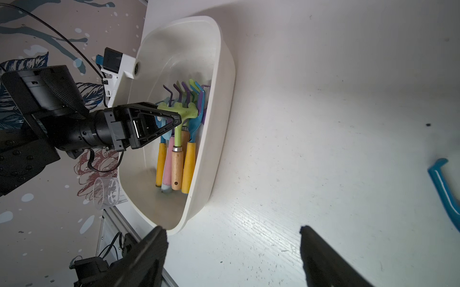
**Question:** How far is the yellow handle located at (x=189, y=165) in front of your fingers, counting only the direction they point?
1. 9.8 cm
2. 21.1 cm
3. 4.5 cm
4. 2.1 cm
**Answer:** 2

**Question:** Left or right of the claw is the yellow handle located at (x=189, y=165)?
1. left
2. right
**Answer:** 1

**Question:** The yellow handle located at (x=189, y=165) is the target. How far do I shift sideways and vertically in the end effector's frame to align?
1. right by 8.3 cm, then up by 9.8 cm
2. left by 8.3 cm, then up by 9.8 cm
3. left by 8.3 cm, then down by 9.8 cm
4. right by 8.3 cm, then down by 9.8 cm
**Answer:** 3

